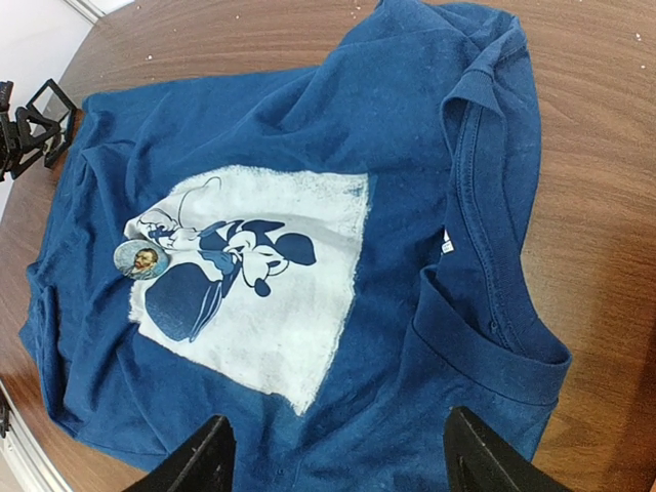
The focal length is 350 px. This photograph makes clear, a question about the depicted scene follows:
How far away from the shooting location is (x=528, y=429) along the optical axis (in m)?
0.138

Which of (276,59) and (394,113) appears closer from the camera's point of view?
(394,113)

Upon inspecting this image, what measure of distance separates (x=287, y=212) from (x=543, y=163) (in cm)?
16.6

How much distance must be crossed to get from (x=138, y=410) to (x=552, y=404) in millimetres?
285

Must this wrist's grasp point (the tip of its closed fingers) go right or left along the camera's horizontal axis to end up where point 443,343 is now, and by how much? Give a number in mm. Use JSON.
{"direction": "right", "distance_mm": 52}

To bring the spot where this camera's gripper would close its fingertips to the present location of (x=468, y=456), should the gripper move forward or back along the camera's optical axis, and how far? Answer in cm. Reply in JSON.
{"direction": "back", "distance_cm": 2.2}

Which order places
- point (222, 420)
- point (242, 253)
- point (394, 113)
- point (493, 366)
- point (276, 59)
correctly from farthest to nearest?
point (276, 59), point (242, 253), point (394, 113), point (493, 366), point (222, 420)

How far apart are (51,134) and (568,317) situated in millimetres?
598

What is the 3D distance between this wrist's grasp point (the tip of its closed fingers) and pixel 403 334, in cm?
9.5

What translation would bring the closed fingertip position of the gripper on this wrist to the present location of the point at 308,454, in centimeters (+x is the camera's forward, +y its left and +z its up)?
(7.7, 1.6, -6.3)

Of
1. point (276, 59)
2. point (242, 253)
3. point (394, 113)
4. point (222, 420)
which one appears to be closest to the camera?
point (222, 420)

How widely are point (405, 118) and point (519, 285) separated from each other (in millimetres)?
114

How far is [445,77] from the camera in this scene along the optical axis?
0.186 m

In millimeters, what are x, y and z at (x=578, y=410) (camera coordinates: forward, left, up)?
(142, -134, -91)

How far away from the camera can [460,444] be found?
0.248 feet

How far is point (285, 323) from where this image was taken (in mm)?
205

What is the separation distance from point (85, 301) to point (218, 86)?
0.243 metres

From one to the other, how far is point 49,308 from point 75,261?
0.068 metres

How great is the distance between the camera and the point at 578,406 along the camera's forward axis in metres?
0.143

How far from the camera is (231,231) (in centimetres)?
20.7

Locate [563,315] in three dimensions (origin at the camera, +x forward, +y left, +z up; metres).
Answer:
(0.159, -0.126, -0.039)

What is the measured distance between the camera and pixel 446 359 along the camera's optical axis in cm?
15.6

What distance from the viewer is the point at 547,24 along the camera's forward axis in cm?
19.9

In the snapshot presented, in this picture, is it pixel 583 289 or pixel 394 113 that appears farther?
pixel 394 113

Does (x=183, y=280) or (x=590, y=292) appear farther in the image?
(x=183, y=280)

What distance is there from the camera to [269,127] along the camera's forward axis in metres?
0.214

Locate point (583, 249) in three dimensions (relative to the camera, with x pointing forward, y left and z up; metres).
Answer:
(0.162, -0.142, -0.003)
